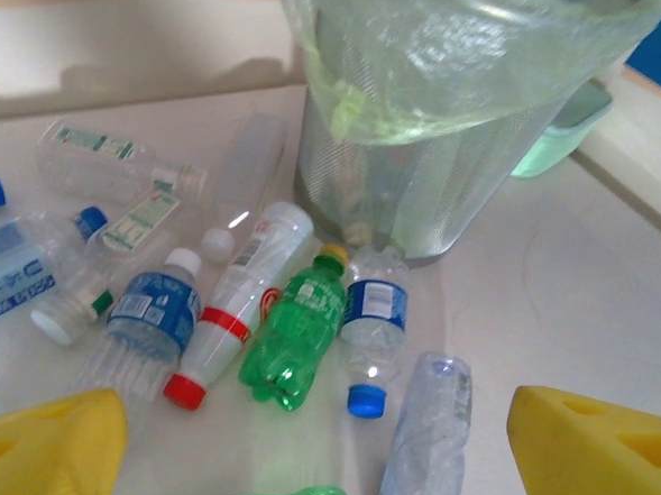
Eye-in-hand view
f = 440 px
A gripper heading camera-left to come level with the round blue cap at (367, 399) halts here. Which error is this, stopped short or overshot?
=> overshot
If the picture were rotated 90 degrees clockwise, would the white bottle at (245, 292) appear above or below the round blue cap at (367, 399)?
=> above
